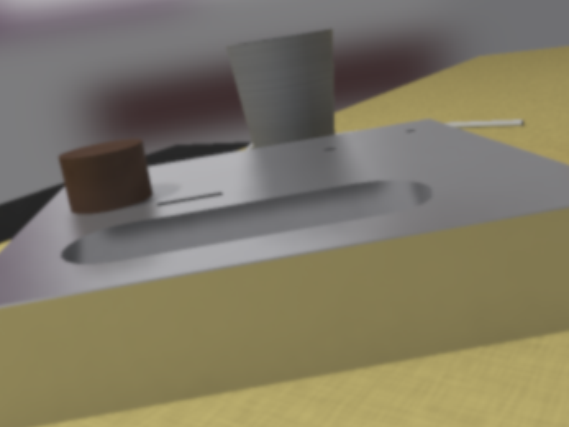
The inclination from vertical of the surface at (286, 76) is 6 degrees.
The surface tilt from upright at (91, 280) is 90 degrees.
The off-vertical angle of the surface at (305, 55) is 6 degrees.
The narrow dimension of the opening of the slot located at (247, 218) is 4.6 centimeters.
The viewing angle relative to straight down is 74 degrees.
